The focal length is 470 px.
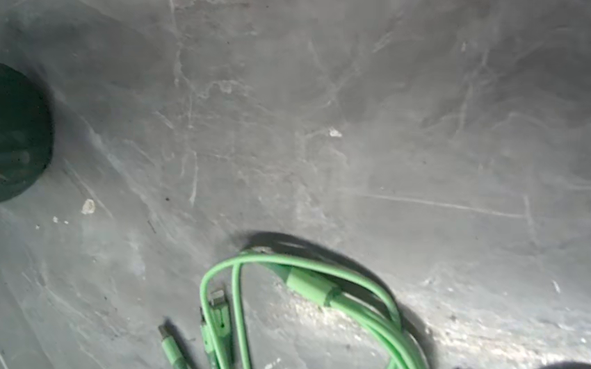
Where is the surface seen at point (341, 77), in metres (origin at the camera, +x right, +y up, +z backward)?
(0.020, 0.043, -0.196)

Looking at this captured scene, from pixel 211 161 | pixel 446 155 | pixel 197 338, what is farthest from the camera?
pixel 197 338

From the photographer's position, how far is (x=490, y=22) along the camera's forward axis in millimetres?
164

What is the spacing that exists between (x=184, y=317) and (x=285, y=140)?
115mm

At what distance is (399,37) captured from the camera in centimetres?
18.1

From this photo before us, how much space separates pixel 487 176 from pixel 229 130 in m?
0.12

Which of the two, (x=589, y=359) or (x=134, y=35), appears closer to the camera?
(x=589, y=359)

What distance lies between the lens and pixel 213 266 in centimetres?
23.0

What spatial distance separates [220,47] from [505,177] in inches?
5.52

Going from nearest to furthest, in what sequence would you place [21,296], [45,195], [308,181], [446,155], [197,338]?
[446,155] < [308,181] < [197,338] < [45,195] < [21,296]

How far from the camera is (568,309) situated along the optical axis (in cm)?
16.7

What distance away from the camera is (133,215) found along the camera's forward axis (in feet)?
0.91

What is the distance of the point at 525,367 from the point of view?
178 mm

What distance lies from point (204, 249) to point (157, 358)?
76 millimetres

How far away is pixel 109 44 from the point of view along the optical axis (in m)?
0.27

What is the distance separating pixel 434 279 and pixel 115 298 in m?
0.20

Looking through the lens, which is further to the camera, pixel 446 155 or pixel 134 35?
pixel 134 35

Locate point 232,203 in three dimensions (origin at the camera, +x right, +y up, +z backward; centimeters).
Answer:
(-3.1, -0.8, -23.7)

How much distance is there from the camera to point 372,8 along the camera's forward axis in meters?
0.18

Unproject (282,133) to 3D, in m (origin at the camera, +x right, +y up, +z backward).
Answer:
(-0.005, 0.023, -0.216)

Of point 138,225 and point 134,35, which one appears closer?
point 134,35

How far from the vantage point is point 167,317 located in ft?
0.90

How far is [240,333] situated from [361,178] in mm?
101
